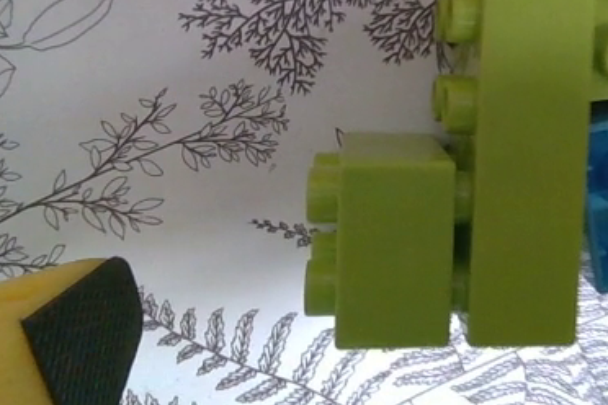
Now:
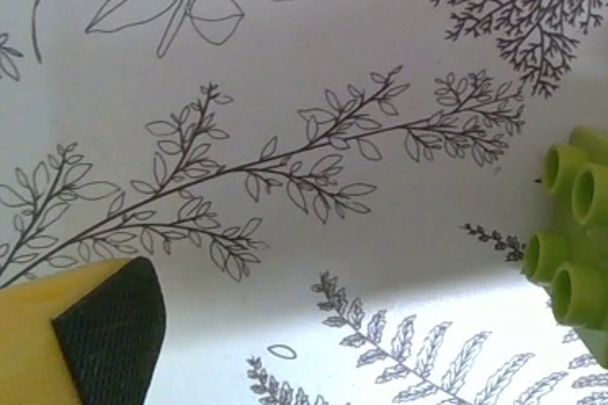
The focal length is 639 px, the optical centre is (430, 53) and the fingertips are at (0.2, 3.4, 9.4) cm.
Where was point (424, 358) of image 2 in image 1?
[238, 346]
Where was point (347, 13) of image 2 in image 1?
[108, 51]
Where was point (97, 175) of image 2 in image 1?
out of view
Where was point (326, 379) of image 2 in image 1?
[151, 378]
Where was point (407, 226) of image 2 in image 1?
[199, 229]
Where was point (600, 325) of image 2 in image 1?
[334, 312]
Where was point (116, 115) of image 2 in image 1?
out of view
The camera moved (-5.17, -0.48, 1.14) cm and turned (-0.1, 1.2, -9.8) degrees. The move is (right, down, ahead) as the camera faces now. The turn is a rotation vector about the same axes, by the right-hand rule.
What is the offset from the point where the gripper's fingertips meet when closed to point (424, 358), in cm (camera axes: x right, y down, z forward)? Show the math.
Same point in image 1: (238, 346)
Lens distortion: small
Corrected for the turn = (238, 346) rotated by (0.1, -1.2, 9.8) degrees = (176, 308)
Parallax in x = 176 - 424 = -248 px
Pixels from centre = 176 - 430 = -254 px
Depth = (focal length * move right - pixels from centre * move ahead) / parallax = (639 * (-5.17) - (-254) * 1.14) / (-248) = (-3303.63 - (-289.56)) / (-248) = -3014.07 / (-248) = 12.2 cm
Right of the camera = (x - centre x) * depth / focal length = (424 - 430) * 12.2 / 639 = -0.1 cm
Down from the camera = (y - centre y) * depth / focal length = (358 - 53) * 12.2 / 639 = 5.8 cm
From the fingertips = (right, down, depth) - fingertips = (-0.1, 5.8, 12.2) - (0.2, 3.4, 9.4) = (-0.3, 2.4, 2.8) cm
Between the fingers? no
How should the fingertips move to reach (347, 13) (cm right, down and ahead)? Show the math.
Same point in image 1: (108, 51)
Lens distortion: small
Corrected for the turn = (108, 51) rotated by (0.1, -1.2, 9.8) degrees = (96, -7)
Parallax in x = 96 - 347 = -251 px
Pixels from centre = 96 - 430 = -334 px
Depth = (focal length * move right - pixels from centre * move ahead) / parallax = (639 * (-5.17) - (-334) * 1.14) / (-251) = (-3303.63 - (-380.76)) / (-251) = -2922.87 / (-251) = 11.6 cm
Right of the camera = (x - centre x) * depth / focal length = (347 - 430) * 11.6 / 639 = -1.5 cm
Down from the camera = (y - centre y) * depth / focal length = (13 - 53) * 11.6 / 639 = -0.7 cm
From the fingertips = (right, down, depth) - fingertips = (-1.5, -0.7, 11.6) - (0.2, 3.4, 9.4) = (-1.7, -4.1, 2.2) cm
Between the fingers? no
